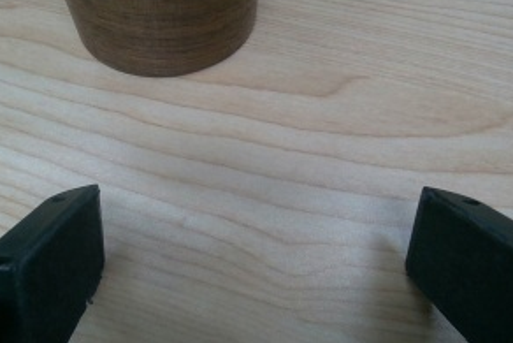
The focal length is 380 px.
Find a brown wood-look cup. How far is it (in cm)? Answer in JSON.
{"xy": [158, 34], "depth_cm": 11.7}
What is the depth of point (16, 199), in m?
0.112
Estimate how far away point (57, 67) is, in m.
0.136
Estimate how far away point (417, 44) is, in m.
0.140
